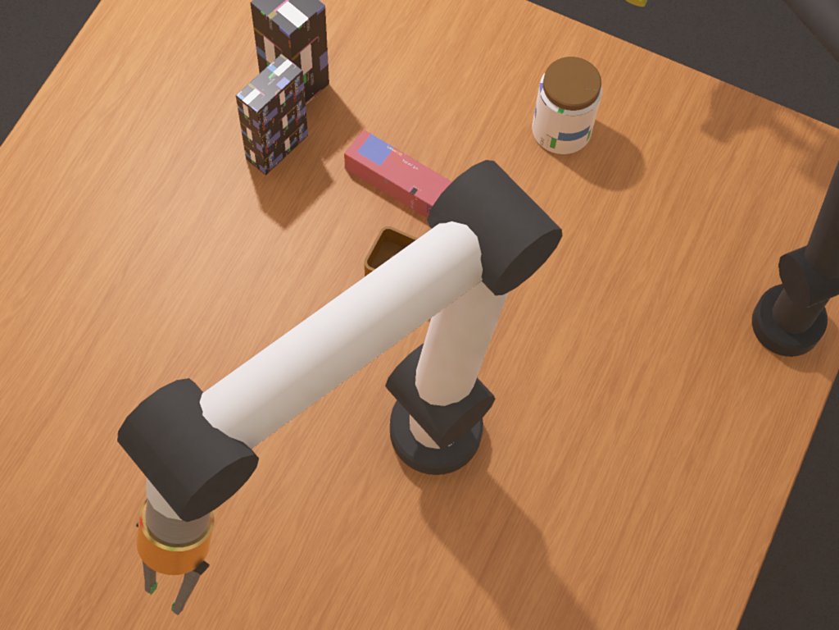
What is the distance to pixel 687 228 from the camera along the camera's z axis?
2010 millimetres

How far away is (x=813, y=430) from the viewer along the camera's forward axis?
1899 millimetres

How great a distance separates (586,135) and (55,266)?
0.738 m

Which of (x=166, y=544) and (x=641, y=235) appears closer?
(x=166, y=544)

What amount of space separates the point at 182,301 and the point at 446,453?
0.411 metres

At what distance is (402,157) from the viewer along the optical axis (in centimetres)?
199.3

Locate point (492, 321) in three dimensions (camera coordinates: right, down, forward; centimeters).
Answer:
(7.7, 0.6, 154.1)

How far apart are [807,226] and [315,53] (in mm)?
711

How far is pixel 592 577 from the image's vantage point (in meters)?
1.814

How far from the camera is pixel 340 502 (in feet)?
6.048

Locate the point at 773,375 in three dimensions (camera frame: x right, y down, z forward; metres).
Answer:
(0.462, 0.079, 1.928)

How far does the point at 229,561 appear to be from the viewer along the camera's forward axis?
181.0cm

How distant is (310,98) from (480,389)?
1.867ft

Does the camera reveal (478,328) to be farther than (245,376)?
Yes

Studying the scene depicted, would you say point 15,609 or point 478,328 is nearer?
point 478,328

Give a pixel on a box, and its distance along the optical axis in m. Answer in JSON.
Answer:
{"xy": [394, 172], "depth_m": 1.983}

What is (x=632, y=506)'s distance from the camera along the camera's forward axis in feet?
6.076

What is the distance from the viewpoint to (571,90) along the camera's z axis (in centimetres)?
194.2
